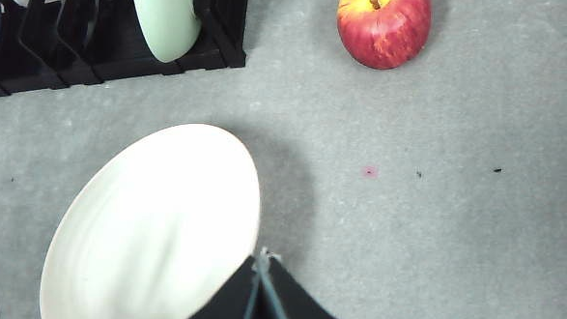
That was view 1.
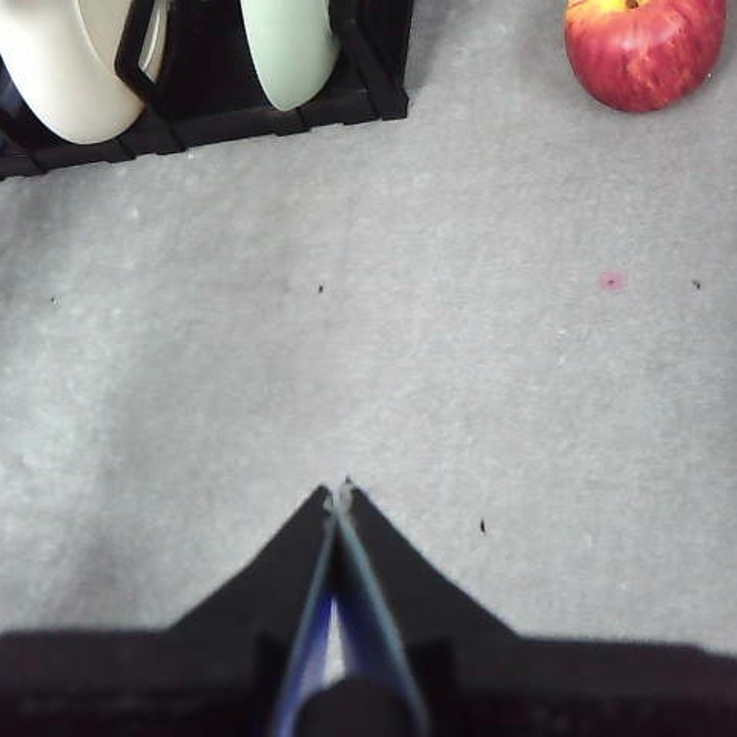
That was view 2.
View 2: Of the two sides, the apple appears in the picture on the right.
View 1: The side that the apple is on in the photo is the right.
